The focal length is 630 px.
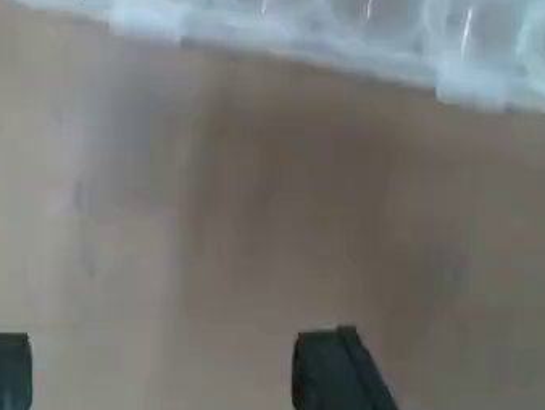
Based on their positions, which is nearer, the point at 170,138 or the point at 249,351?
the point at 170,138

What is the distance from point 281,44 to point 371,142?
7.5 centimetres

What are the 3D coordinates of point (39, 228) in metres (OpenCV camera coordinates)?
(-0.110, 0.011, 0.288)

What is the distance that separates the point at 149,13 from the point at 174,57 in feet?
0.117

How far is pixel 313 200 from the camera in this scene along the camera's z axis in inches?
12.04

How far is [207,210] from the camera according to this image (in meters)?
0.299

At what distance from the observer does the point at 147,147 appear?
11.40 inches

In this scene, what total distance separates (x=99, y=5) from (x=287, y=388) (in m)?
0.202

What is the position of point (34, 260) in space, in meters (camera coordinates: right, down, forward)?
(-0.113, 0.027, 0.290)

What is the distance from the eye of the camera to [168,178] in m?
0.293

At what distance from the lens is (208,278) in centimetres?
30.4

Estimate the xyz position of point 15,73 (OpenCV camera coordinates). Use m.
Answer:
(-0.119, -0.061, 0.274)

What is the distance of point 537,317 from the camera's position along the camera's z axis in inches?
13.10

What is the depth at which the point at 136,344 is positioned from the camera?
0.998 ft

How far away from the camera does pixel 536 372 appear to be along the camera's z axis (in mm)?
338

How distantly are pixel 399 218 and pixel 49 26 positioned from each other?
0.190m

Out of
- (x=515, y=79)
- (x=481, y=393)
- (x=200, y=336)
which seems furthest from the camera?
(x=481, y=393)

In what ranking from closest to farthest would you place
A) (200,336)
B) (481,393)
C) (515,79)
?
(515,79) < (200,336) < (481,393)

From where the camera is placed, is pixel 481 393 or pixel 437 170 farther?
pixel 481 393

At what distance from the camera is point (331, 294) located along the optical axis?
1.032ft

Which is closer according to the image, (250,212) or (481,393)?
(250,212)

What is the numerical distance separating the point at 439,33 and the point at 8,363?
0.235 m

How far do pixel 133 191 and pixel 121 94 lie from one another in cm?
4.6
